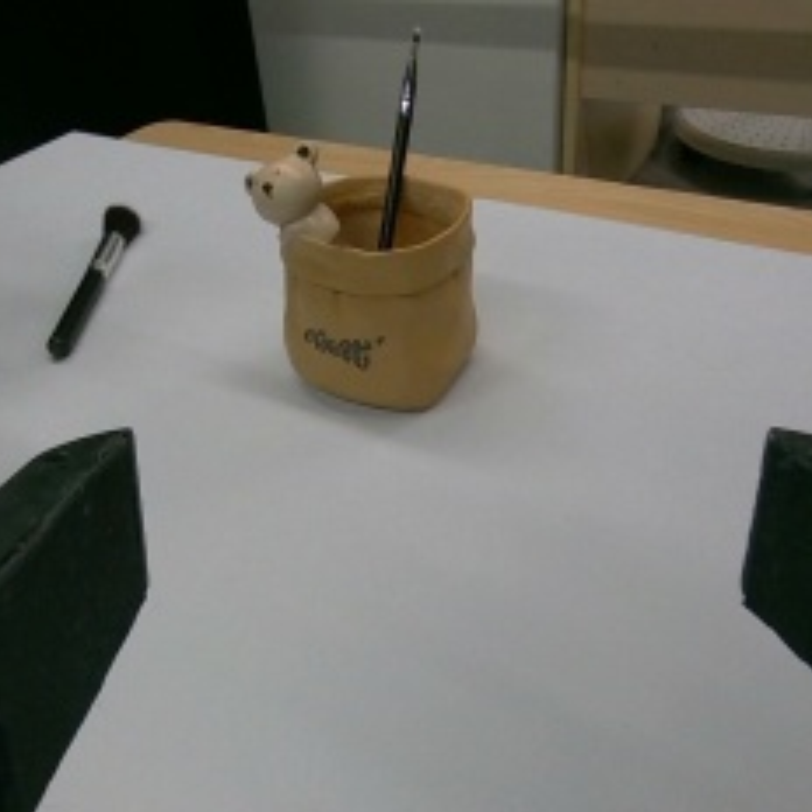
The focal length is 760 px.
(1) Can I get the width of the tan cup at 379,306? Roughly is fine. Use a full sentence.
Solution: A grasp on the tan cup at 379,306 requires a jaw opening of about 7 cm.
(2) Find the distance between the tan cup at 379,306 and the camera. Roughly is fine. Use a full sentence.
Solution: Measured from the camera, the tan cup at 379,306 is 29 cm away.
